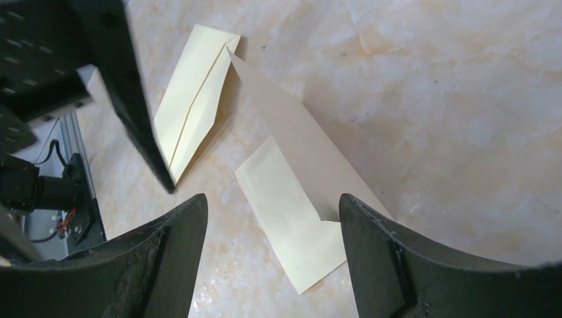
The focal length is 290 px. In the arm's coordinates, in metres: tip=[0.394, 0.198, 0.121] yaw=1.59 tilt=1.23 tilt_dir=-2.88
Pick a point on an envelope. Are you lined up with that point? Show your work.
Envelope: at (305, 231)
Spot straight below the gripper: (349, 216)
Offset right in the picture ≈ -0.042 m
Offset up in the picture ≈ -0.010 m
Picture right, in the arm's axes = (cos(yaw), sin(yaw)) = (cos(1.59), sin(1.59)) = (-0.019, 1.000)
Picture up, in the arm's axes = (-sin(yaw), cos(yaw)) = (-1.000, -0.019)
Move = offset right * picture right + offset up * picture up = -0.042 * (-0.019, 1.000) + (-0.010) * (-1.000, -0.019) = (0.011, -0.042) m
New position = tip + move = (0.394, 0.198) + (0.011, -0.042) = (0.405, 0.156) m
Length of the move = sqrt(0.011^2 + (-0.042)^2) = 0.043 m
Lined up (within 0.02 m)? 0.043 >= 0.02, so no
